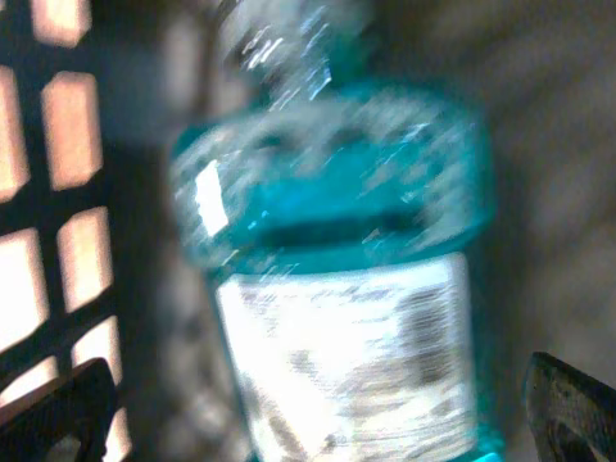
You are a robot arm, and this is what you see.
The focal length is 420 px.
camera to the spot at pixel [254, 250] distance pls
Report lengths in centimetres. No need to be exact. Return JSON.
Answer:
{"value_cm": 11}
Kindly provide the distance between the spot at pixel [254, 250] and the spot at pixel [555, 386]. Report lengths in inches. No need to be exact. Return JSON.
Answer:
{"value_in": 3}
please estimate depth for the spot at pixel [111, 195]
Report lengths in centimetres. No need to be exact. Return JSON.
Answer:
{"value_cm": 12}
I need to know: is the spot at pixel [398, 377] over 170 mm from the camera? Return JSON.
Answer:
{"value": false}
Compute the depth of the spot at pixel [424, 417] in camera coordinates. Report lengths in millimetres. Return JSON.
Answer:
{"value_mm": 105}
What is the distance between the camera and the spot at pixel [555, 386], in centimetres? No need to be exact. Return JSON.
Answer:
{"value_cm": 8}
